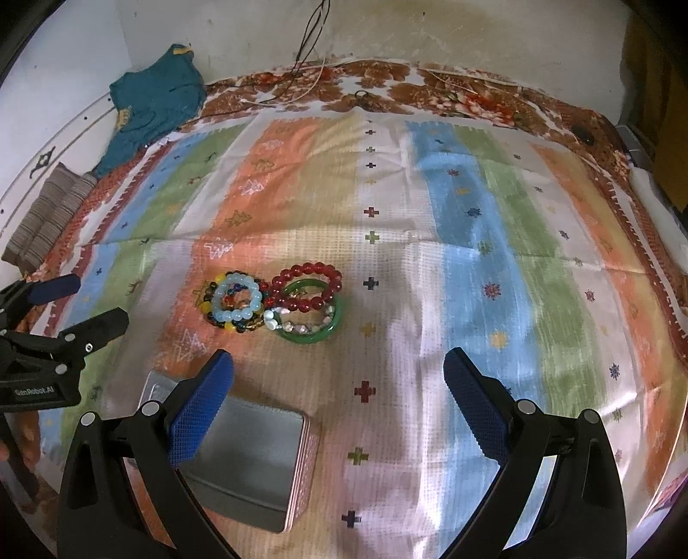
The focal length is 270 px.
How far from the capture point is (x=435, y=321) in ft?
0.829

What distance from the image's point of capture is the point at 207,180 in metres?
0.414

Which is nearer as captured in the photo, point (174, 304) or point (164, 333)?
point (164, 333)

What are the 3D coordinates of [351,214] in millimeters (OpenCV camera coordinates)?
(10, -87, 338)

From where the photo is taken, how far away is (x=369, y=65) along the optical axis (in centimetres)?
64.2

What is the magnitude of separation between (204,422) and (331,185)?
35.6 cm

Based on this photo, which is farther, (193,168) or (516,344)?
(193,168)

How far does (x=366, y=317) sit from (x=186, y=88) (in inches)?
39.31

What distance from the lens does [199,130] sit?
0.572m

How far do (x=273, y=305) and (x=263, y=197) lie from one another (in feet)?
0.632

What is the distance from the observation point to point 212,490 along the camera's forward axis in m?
0.162

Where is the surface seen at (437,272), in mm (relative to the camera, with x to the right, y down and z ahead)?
(104, -9, 280)

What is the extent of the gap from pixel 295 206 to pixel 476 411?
0.333m

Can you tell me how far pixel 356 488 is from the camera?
0.533ft

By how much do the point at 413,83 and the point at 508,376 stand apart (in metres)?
0.791

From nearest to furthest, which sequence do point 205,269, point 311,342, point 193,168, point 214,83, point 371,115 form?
point 311,342
point 205,269
point 193,168
point 371,115
point 214,83

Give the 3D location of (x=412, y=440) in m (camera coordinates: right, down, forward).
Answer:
(0.057, 0.131, 0.184)

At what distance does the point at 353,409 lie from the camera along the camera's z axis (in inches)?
8.29

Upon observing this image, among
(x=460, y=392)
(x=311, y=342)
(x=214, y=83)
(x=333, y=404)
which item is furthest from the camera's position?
(x=214, y=83)

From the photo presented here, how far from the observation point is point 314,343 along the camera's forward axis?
0.252 metres

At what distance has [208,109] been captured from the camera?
0.639 metres

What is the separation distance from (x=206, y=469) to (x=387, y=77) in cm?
95.1

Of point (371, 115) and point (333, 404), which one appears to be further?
point (371, 115)
